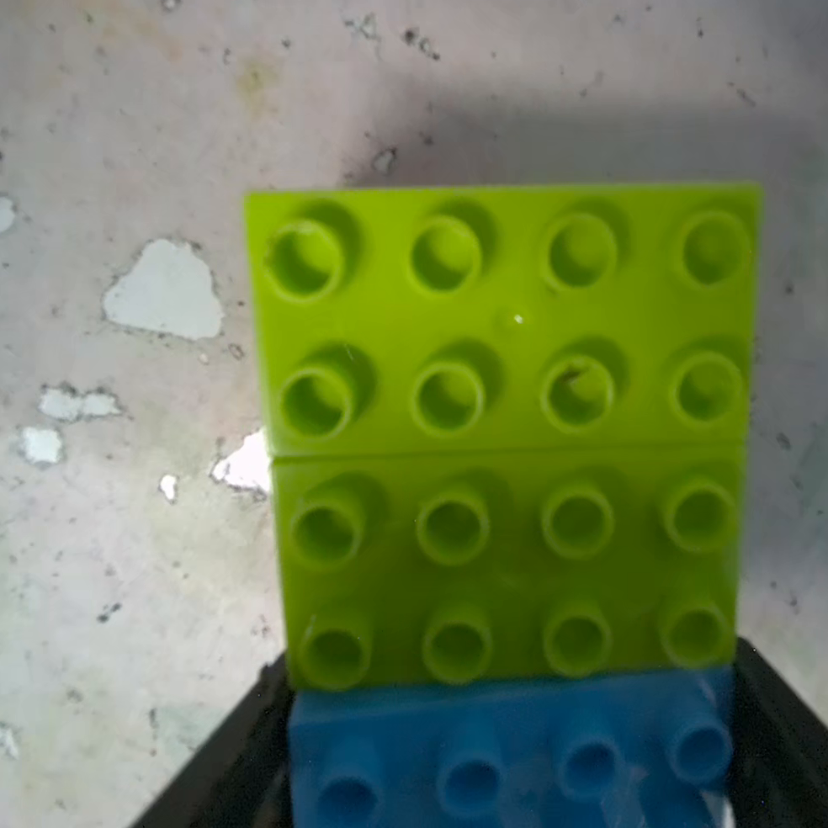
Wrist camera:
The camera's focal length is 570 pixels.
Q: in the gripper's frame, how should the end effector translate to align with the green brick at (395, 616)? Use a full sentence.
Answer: Depth aside, aligning with the green brick at (395, 616) needs a move of 0.015m to the left and 0.022m up.
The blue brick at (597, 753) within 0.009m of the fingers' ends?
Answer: no
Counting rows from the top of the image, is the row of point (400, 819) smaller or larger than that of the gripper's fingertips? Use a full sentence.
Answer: The row number is larger for point (400, 819).
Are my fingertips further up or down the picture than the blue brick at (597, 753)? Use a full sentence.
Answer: In the picture, the fingertips appear further up.
